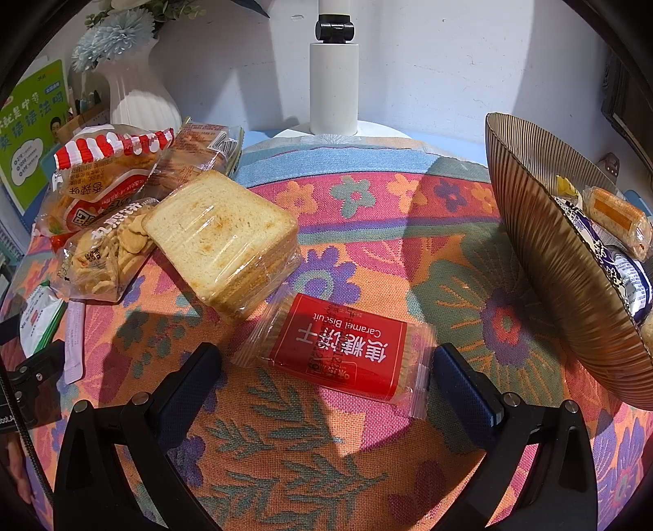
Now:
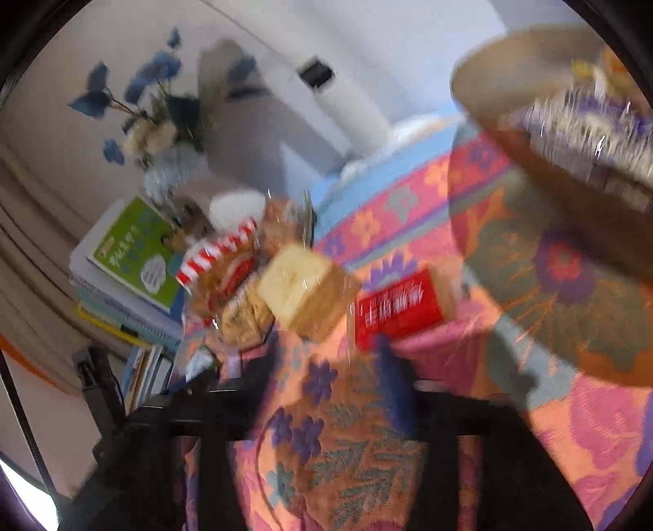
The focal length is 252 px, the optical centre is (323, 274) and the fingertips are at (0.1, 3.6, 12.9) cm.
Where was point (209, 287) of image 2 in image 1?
[83, 191]
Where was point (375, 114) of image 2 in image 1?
[354, 99]
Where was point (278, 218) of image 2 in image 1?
[201, 146]
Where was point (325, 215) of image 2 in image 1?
[249, 168]
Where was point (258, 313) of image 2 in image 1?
[123, 259]
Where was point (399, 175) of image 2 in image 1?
[360, 168]
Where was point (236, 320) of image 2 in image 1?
[94, 258]
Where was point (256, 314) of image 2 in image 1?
[120, 259]
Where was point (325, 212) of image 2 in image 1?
[249, 165]
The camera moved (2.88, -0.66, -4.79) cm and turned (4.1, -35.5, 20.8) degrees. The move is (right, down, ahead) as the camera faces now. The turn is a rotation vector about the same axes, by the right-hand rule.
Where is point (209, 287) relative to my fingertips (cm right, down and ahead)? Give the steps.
Same point in image 1: (83, 191)
Lens distortion: too large to triangulate
Estimated depth ≈ 20.7 cm
Right of the camera ≈ -10.1 cm
Down from the camera ≈ 1.2 cm
Offset = (right, down, depth) - fingertips = (-10.1, 1.2, 20.7) - (0.1, 3.6, 12.9) = (-10.2, -2.4, 7.8) cm
Would the fingertips close on that exact spot? no
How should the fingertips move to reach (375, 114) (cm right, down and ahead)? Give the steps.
Same point in image 1: (354, 99)
Lens distortion: too large to triangulate
Estimated depth ≈ 21.7 cm
Right of the camera ≈ 5.4 cm
Down from the camera ≈ -16.4 cm
Offset = (right, down, depth) - fingertips = (5.4, -16.4, 21.7) - (0.1, 3.6, 12.9) = (5.3, -20.0, 8.8) cm
Would the fingertips close on that exact spot? no
